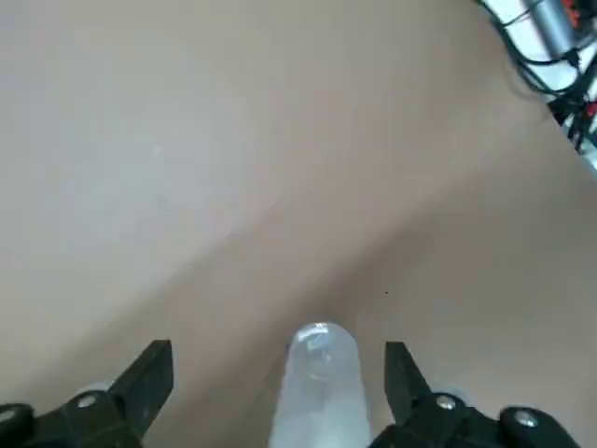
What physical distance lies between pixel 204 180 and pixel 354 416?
316 mm

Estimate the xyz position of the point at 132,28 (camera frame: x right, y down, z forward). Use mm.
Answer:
(-204, -245, 438)

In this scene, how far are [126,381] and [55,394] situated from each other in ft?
1.670

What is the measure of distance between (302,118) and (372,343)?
307mm

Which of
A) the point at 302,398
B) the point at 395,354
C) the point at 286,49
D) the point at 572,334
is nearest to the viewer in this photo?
the point at 395,354

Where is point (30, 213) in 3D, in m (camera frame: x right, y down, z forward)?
(-0.350, -0.021, 0.465)

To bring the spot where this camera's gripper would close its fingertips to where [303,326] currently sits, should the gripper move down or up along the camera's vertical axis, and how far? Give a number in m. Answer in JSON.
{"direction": "down", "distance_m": 0.078}

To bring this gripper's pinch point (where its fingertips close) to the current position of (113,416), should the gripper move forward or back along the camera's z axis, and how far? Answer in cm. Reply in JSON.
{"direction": "back", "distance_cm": 6.8}

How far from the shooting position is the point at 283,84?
444mm

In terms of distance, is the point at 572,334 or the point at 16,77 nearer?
the point at 16,77

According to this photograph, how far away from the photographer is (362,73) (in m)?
0.442

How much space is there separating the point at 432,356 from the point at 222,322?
28.4cm

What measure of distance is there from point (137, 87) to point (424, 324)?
477 millimetres

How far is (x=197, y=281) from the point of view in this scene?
18.66 inches

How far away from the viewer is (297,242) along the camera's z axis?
467 millimetres

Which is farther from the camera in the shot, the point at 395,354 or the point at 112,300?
the point at 112,300

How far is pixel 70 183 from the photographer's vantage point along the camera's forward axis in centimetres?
46.0

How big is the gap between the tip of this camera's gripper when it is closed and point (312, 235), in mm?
314

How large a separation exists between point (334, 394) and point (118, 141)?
39.0 centimetres

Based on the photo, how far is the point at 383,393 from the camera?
49.0 cm

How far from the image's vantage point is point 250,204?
462 mm

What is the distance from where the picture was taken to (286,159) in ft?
1.492

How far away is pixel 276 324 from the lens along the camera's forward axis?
1.574 feet

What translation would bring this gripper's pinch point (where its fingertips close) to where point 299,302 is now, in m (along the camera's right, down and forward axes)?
(0.008, 0.046, 0.320)

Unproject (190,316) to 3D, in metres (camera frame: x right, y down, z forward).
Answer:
(-0.145, 0.116, 0.479)

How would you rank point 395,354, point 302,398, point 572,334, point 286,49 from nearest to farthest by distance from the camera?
point 395,354 < point 302,398 < point 286,49 < point 572,334

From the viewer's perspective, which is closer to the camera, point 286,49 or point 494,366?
point 286,49
